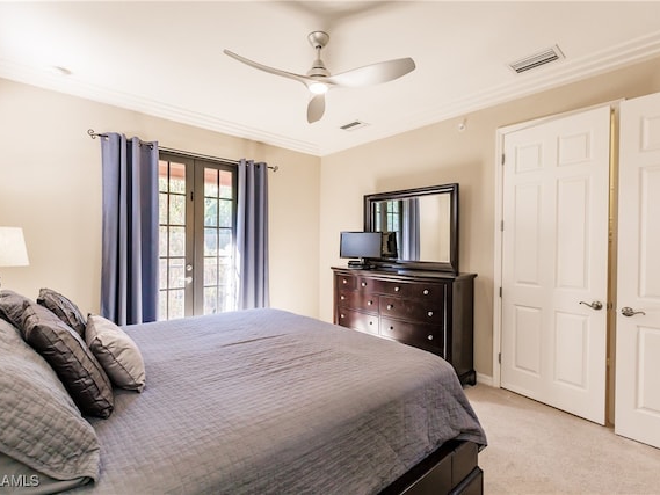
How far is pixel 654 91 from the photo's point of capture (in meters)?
2.39

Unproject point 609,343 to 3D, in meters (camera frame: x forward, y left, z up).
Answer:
(2.54, -2.13, -0.73)

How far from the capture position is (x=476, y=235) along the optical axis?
3364 mm

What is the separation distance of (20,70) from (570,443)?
5049mm

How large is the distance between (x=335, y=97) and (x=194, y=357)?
2672mm

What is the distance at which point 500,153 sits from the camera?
3.14 m

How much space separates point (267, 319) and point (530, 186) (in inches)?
99.9

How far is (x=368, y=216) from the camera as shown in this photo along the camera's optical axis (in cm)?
426

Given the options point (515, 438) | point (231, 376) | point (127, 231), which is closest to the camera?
point (231, 376)

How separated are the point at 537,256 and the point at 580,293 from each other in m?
0.42

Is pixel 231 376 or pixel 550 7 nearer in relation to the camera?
pixel 231 376

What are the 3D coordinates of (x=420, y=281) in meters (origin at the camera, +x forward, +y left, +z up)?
(3.23, -0.87, -0.32)

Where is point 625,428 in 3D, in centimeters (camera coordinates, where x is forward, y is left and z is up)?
(233, -206, -126)

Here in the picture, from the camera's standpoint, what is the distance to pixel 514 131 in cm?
305

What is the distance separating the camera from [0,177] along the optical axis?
2771 mm

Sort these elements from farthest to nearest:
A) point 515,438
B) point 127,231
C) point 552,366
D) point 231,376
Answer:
point 127,231 → point 552,366 → point 515,438 → point 231,376

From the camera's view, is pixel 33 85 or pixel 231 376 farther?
pixel 33 85

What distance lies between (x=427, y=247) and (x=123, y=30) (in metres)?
3.19

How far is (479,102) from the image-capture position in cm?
323

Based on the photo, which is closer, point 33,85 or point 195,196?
point 33,85

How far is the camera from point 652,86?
2396 millimetres

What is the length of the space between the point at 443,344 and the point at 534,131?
6.72 ft

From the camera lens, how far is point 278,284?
4654 millimetres
